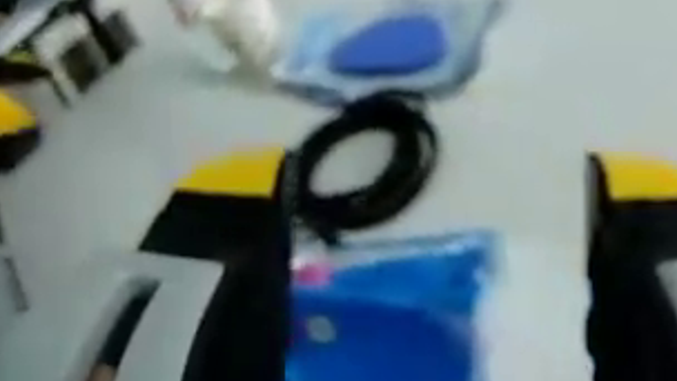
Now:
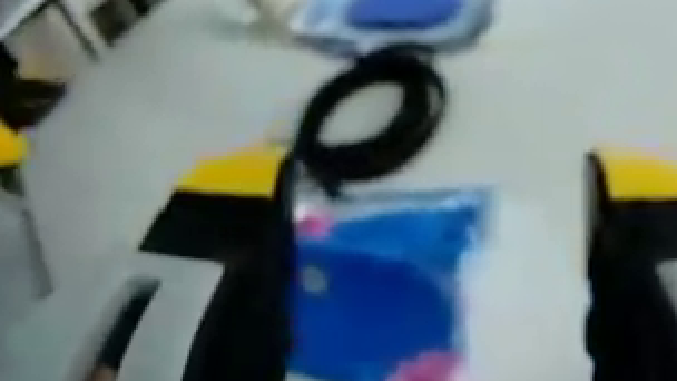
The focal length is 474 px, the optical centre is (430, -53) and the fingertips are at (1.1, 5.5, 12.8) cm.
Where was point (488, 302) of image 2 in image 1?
[503, 341]
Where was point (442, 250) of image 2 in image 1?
[454, 296]
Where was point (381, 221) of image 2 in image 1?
[384, 268]
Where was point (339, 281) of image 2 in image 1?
[346, 329]
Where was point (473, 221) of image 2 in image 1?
[480, 264]
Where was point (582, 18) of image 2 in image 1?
[569, 59]
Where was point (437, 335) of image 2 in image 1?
[455, 375]
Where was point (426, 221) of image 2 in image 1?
[431, 266]
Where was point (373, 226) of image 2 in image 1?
[375, 272]
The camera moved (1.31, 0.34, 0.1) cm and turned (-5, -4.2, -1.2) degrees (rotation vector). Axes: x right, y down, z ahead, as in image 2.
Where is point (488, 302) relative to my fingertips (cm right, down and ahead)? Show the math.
Same point in image 1: (503, 341)
Lens distortion: too large to triangulate
Depth ≈ 15.7 cm
Right of the camera ≈ 2.4 cm
Down from the camera ≈ 14.9 cm
From the fingertips = (right, down, depth) - fingertips = (2.4, 14.9, 15.7) - (1.1, 5.5, 12.8) = (1.3, 9.4, 2.9) cm
Would the fingertips close on that exact spot? no
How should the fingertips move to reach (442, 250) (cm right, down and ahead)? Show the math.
Same point in image 1: (454, 296)
Lens distortion: significant, but it mostly cancels in the depth
Corrected for the turn = (454, 296) rotated by (5, 4.2, 1.2) degrees = (480, 238)
Shift in x = 480 - 442 = 38 px
Pixels from centre = 480 - 430 = 50 px
Depth = (focal length × move right - pixels from centre × move ahead) / shift = (474 × 1.31 - 50 × 0.1) / 38 = (620.94 - 5) / 38 = 615.94 / 38 = 16.2 cm
Right of the camera ≈ 0.5 cm
Down from the camera ≈ 12.2 cm
From the fingertips = (right, down, depth) - fingertips = (0.5, 12.2, 16.2) - (1.1, 5.5, 12.8) = (-0.6, 6.7, 3.4) cm
Would the fingertips close on that exact spot? no
